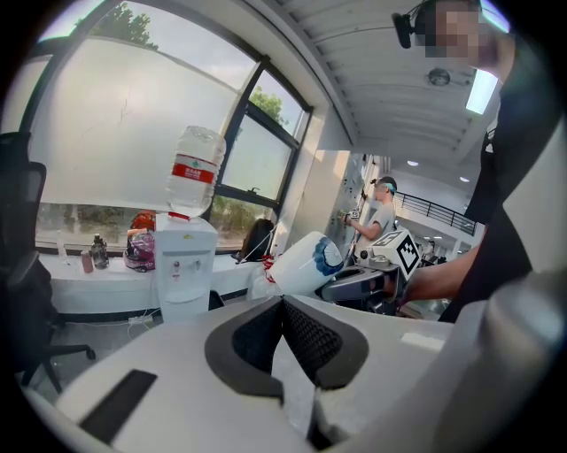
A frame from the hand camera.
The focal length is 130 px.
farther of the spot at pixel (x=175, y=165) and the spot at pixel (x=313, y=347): spot at pixel (x=175, y=165)
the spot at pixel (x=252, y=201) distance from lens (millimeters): 1463
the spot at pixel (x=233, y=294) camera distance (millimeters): 1267
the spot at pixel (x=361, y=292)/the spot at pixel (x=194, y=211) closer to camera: spot at pixel (x=361, y=292)
